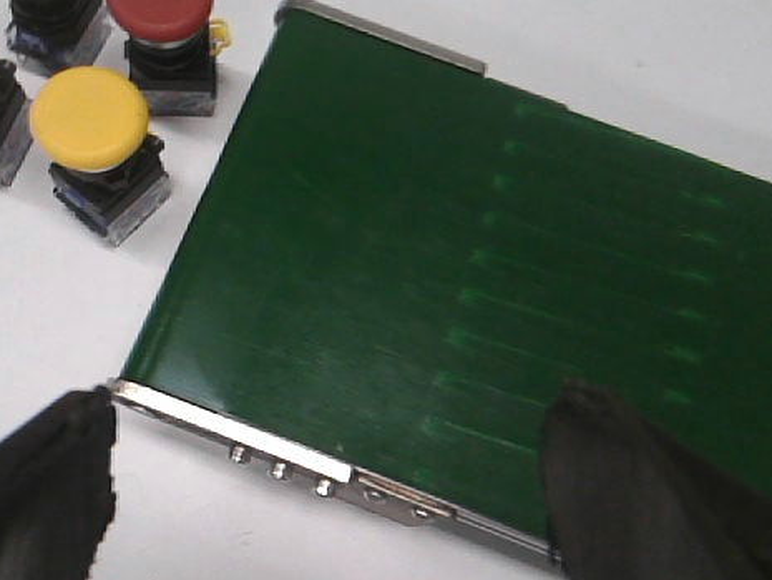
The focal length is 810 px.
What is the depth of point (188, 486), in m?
0.308
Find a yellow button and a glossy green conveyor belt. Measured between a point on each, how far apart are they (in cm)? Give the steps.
Yellow button: pixel (87, 115), depth ≈ 27.2 cm
Glossy green conveyor belt: pixel (422, 245), depth ≈ 27.7 cm
Difference across the image ≈ 12.0 cm
Depth difference = 27.7 − 27.2 = 0.5 cm
Distance = √(difference across the image² + depth difference²) = √(12.0² + 0.5²) = 12.0 cm
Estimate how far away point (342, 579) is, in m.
0.303
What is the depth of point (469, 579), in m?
0.308
